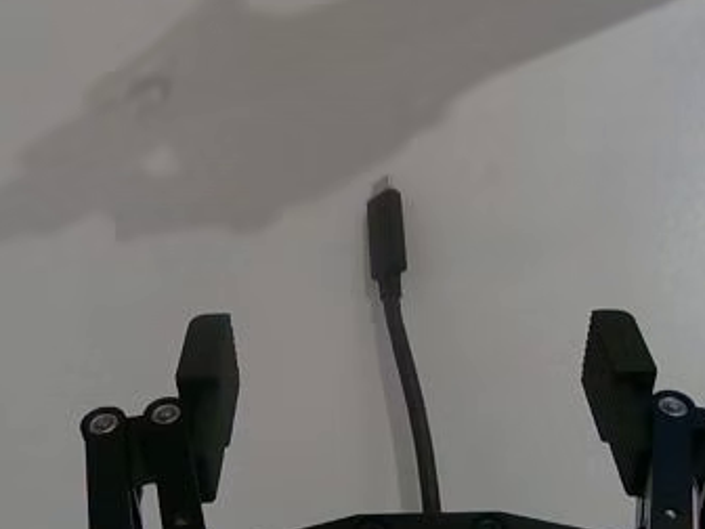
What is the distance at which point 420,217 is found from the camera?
10.89 inches

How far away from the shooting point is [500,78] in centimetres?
29.1

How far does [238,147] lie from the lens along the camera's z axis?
0.305 metres

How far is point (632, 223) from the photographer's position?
0.258 metres

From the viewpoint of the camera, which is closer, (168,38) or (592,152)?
(592,152)

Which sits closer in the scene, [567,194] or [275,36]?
[567,194]

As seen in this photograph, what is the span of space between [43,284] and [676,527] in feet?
0.779

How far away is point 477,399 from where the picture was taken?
0.814ft

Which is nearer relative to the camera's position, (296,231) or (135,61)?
(296,231)

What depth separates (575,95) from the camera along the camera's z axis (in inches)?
11.05

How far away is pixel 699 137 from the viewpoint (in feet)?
0.863

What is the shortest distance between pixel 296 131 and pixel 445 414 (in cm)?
11.8

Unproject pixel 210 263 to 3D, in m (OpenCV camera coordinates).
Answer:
(-0.049, -0.001, 0.288)

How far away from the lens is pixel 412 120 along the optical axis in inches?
11.52

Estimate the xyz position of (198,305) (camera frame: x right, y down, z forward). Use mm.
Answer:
(-52, 14, 283)

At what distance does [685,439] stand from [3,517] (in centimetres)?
21.5

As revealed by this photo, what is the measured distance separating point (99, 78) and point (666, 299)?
231 millimetres
